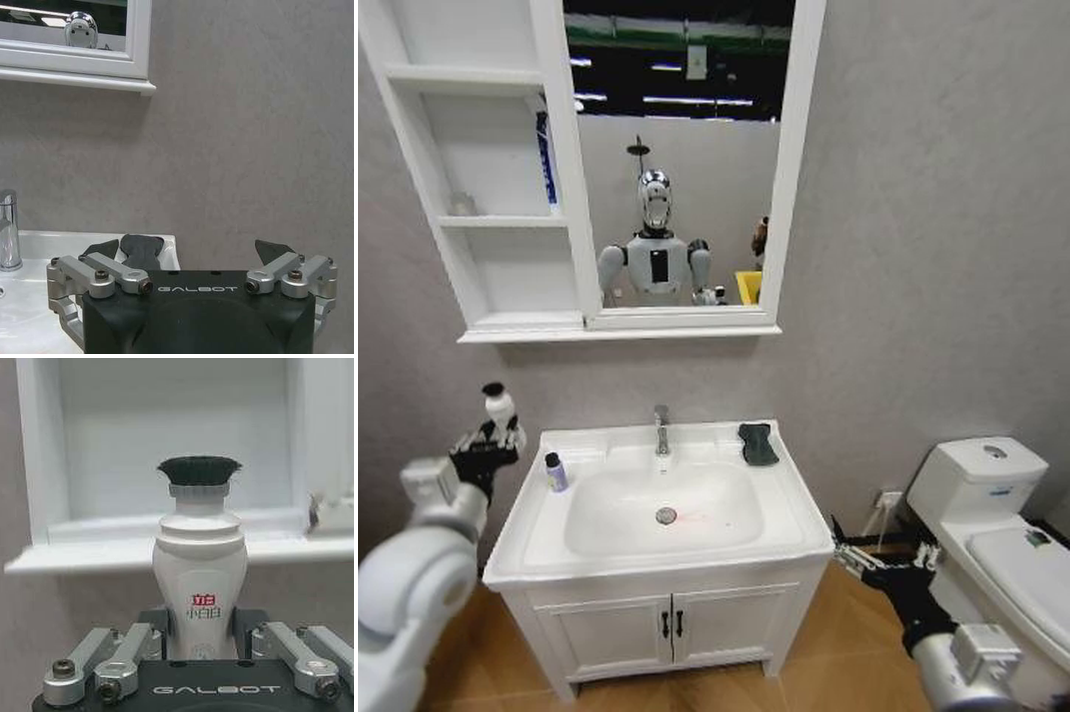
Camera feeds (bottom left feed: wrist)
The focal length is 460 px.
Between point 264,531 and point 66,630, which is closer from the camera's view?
point 264,531

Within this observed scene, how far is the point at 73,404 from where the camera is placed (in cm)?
54.8

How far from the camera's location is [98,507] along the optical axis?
0.57m

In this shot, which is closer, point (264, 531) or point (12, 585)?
point (264, 531)

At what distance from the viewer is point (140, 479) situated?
55.8 cm

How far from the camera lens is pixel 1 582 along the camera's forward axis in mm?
596

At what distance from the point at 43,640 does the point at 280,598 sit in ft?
1.01

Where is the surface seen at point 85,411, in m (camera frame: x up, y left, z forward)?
(0.149, 0.111, 0.549)

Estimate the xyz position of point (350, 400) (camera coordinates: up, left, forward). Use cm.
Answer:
(13.2, -17.0, 44.7)

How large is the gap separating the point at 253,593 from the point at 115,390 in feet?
0.97

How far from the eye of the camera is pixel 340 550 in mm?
446

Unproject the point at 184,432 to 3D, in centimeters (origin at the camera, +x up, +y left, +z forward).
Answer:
(12.3, -0.9, 54.9)

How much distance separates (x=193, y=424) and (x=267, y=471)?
0.342ft

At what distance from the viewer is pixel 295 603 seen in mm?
580

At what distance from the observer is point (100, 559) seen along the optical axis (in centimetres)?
44.4

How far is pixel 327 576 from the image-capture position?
573mm

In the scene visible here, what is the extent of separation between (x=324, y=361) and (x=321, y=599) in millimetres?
289

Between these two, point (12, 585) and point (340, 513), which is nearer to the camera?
point (340, 513)

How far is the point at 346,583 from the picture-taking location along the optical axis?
574 mm

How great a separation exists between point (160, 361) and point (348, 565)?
33.8 centimetres

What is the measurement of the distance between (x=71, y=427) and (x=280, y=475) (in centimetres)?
25.9
